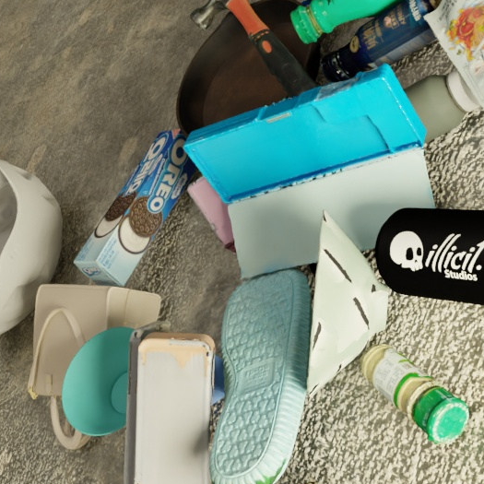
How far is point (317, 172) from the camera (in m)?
0.84
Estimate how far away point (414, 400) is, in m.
0.71
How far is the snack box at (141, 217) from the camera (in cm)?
110.5
